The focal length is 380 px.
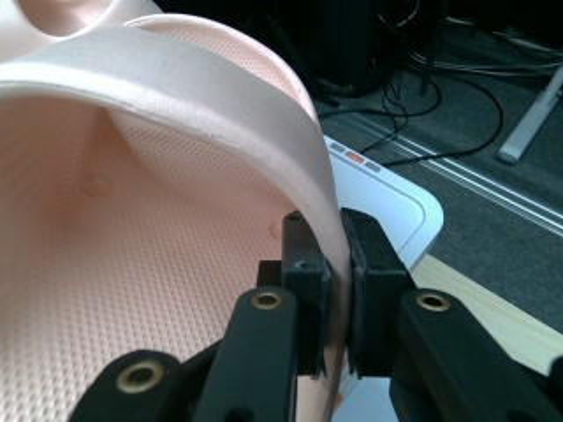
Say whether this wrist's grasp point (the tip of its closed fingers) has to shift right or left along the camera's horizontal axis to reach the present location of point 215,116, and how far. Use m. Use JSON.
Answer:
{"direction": "left", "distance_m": 0.023}

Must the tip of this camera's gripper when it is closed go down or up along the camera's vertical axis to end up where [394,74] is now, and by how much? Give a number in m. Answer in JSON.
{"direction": "up", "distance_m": 0.612}

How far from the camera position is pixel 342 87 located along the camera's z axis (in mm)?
1596

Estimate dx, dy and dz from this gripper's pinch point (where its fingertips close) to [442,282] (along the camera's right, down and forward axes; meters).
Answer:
(0.154, 0.067, 0.276)

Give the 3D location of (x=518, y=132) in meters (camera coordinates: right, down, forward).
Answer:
(0.863, -0.286, 1.371)

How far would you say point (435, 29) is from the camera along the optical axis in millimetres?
1209

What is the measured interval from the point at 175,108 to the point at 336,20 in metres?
1.494

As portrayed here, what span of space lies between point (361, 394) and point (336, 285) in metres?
0.271

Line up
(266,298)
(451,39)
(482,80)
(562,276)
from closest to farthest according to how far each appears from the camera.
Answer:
(266,298), (562,276), (482,80), (451,39)

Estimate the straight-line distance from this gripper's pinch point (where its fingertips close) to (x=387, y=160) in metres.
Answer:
1.337

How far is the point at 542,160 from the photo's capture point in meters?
1.323

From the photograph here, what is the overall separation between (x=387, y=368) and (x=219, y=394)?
0.041 m

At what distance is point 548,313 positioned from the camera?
1013mm

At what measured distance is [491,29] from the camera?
5.985ft

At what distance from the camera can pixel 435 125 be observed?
4.822ft

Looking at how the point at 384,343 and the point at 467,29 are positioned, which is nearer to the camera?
the point at 384,343

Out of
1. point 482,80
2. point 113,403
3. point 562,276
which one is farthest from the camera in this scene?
point 482,80

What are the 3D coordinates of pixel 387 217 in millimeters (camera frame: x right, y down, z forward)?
(58, 3, 208)

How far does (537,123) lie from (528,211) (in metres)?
0.409

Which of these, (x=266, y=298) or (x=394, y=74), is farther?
(x=394, y=74)

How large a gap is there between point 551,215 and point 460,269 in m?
0.377

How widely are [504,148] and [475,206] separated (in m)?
0.271

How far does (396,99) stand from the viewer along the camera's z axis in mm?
1582

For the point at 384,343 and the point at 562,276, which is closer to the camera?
the point at 384,343

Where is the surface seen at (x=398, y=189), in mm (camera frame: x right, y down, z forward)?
(67, -13, 218)

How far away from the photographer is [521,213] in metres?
1.199

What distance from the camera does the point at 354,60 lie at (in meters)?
1.476
